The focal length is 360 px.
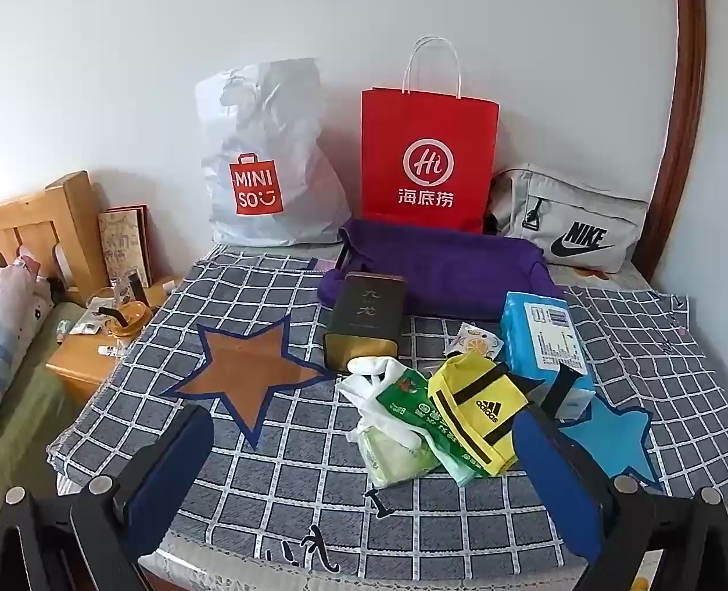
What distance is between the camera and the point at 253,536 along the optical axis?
235mm

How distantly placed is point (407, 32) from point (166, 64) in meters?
0.512

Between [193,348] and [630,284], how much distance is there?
0.799 metres

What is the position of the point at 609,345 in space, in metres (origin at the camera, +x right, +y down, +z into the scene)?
(0.357, 0.070, 0.428)

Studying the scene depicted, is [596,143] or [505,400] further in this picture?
[596,143]

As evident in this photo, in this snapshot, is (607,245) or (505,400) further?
(607,245)

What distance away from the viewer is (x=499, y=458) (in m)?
0.248

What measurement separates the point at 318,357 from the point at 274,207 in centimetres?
26.9

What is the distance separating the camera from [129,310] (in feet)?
1.739

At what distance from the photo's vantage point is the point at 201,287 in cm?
51.4

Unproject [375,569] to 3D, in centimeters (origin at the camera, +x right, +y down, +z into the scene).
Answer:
(0.9, 21.6, 22.2)

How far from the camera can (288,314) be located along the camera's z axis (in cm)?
48.2

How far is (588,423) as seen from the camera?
0.332 meters

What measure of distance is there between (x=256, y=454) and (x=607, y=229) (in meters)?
0.695

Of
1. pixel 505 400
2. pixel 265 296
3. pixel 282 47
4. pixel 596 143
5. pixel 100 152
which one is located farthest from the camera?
pixel 100 152

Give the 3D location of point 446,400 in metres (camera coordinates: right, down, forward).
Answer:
(0.070, 0.089, 0.288)

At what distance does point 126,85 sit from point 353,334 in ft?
2.621

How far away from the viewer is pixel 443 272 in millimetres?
571

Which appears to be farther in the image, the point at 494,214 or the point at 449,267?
the point at 494,214

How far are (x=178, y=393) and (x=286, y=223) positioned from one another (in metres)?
0.329

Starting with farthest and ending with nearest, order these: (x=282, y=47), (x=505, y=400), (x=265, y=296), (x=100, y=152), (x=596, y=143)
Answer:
(x=100, y=152)
(x=596, y=143)
(x=282, y=47)
(x=265, y=296)
(x=505, y=400)

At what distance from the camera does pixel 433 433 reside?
0.291 m

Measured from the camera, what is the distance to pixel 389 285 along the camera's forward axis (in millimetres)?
437
